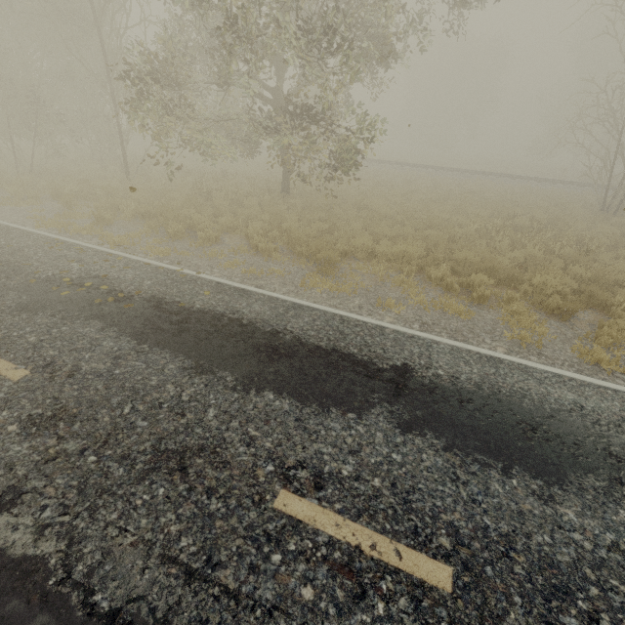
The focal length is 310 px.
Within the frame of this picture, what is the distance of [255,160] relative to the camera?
25562 millimetres

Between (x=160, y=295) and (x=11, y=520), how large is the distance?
392cm

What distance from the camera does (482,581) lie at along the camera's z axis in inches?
94.7

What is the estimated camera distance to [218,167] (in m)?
21.8

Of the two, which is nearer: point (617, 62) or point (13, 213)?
point (13, 213)

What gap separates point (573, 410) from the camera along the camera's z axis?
163 inches

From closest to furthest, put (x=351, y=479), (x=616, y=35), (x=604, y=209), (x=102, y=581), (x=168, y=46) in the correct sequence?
(x=102, y=581) < (x=351, y=479) < (x=168, y=46) < (x=616, y=35) < (x=604, y=209)

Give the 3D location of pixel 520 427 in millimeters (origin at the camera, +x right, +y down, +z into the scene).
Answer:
(2528, 1391, 3789)

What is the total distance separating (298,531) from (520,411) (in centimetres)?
318

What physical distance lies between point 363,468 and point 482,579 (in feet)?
3.91

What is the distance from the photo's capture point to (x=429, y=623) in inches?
85.7

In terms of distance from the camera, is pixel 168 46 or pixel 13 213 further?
pixel 13 213

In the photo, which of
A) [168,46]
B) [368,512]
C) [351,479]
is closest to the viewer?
[368,512]

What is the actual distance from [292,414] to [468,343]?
12.0 feet

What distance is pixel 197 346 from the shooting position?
4.61 metres

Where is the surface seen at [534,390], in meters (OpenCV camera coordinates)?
(3.15, 1.10, 4.43)

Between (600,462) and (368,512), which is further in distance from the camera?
(600,462)

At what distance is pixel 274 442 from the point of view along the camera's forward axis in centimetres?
331

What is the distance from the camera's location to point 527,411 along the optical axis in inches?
159

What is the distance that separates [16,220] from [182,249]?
5.59 meters

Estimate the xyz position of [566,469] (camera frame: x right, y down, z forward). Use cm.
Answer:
(270, 167, 332)
